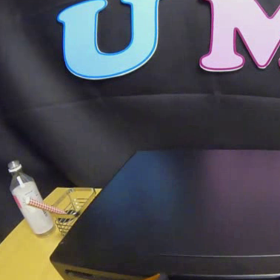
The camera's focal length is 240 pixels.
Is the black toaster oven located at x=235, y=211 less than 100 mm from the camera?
no
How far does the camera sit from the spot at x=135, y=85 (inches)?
approx. 26.7 in
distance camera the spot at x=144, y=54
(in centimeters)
approx. 64.5 cm
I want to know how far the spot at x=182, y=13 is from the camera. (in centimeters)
approx. 57.9 cm
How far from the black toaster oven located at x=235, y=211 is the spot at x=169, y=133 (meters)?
approx. 0.525 m
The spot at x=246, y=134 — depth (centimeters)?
approx. 61.8 cm
